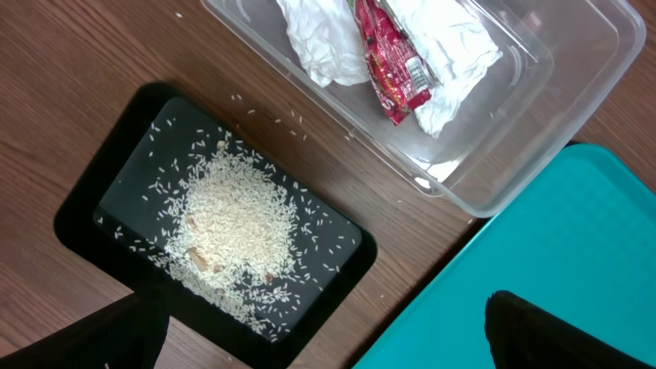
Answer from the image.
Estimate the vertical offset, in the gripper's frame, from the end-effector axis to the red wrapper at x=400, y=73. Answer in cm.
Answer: Up: 2.9 centimetres.
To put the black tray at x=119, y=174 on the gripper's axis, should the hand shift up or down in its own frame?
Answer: Down.
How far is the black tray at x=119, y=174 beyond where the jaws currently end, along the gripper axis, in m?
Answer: 0.243 metres.
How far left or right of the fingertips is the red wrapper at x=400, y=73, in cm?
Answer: Right: 6.8 centimetres.
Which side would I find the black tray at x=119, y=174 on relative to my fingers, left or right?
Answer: Left.
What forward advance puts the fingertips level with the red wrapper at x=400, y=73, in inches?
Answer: 10.3 inches.
